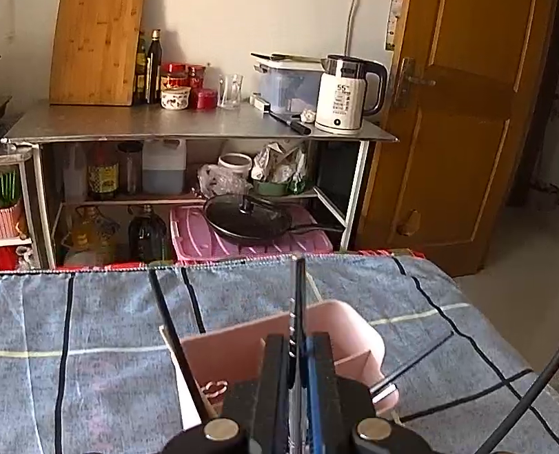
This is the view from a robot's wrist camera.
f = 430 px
Q1. From the camera's point of view, is the surface at column 475, row 134 or the surface at column 34, row 126 farther away?
A1. The surface at column 475, row 134

Q2. Tell me how far into the scene the surface at column 392, row 202 sits, measured from the camera.
A2. 1.63m

Q3. Need depth of the surface at column 263, row 41 from the camera.
A3. 1.51m

Q4. If you stretched a string from the surface at column 263, row 41 straight to the surface at column 34, row 126, how long would it be?
A4. 0.88m

Q5. how far between the surface at column 542, row 98 and the surface at column 392, row 202
A5. 2.20m

Q6. Does the surface at column 17, row 63 fall at a range of less than 0.92m from the camera? (yes/no)
A6. No

Q7. I'd like the distance from the camera to the surface at column 542, row 98.
A7. 2.78m

Q8. From the camera, how far is the surface at column 288, row 248?
A8. 1.42m

